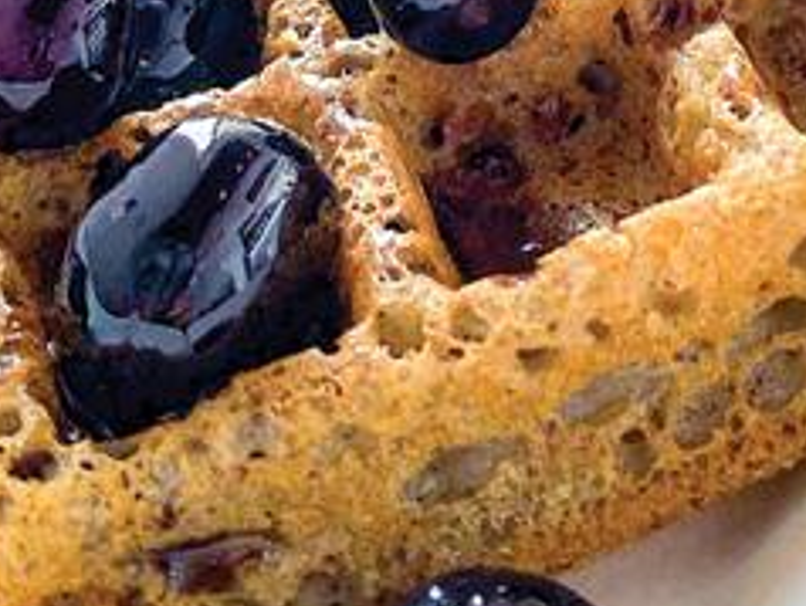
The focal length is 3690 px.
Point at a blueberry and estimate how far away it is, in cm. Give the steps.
Location: (194, 269)
Opposite edges: (79, 421), (299, 140)
Apparent span = √((299 - 79)² + (421 - 140)²) = 357 px
Real span ≈ 2.0 cm
Distance from the camera = focal length × real span / apparent span = 3690 × 2.0 / 357 = 20.7 cm
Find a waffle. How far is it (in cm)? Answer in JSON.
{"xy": [513, 204], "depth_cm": 22.2}
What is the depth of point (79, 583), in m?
0.202
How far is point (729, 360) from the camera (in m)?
0.211
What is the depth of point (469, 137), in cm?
22.2
